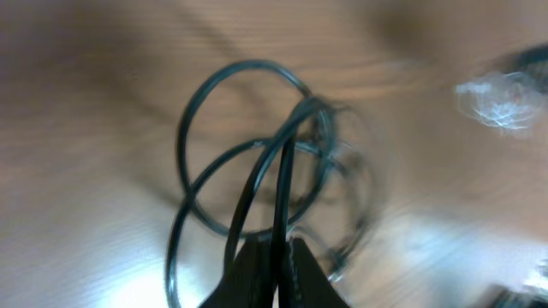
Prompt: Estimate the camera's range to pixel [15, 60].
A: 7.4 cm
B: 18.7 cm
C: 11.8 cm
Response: B

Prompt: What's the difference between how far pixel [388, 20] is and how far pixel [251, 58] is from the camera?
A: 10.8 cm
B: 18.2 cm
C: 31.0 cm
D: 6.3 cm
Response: A

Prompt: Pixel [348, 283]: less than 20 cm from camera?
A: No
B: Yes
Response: A

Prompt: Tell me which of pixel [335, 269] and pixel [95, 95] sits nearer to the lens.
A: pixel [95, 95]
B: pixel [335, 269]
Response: A

